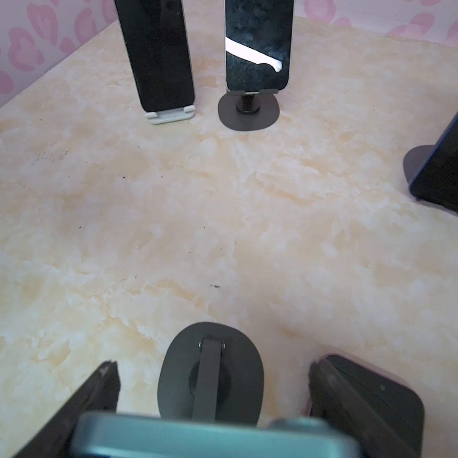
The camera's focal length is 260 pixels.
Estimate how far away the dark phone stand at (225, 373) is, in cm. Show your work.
True span ≈ 8.3 cm
Endpoints: (161, 368), (263, 377)
Span in pixels = √((263 − 161)² + (377 − 368)²) = 102 px
Depth = focal length × true span ÷ span in pixels = 260 × 8.3 ÷ 102 = 21.2 cm
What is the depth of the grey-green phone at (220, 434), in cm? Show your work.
True span ≈ 6.3 cm
Endpoints: (74, 434), (341, 434)
Span in pixels = 341 − 74 = 267 px
Depth = focal length × true span ÷ span in pixels = 260 × 6.3 ÷ 267 = 6.1 cm
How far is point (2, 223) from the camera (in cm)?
29.4
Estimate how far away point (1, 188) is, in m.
0.318
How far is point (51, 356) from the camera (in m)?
0.223
